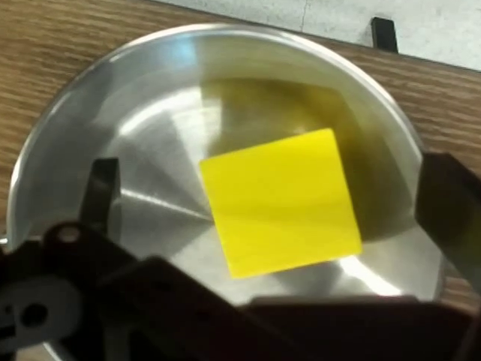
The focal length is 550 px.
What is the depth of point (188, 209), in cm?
19.2
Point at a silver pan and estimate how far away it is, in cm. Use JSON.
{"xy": [161, 162], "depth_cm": 19.1}
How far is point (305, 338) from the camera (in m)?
0.083
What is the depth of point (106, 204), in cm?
12.9
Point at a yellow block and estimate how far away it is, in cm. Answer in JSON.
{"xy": [280, 203], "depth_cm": 16.9}
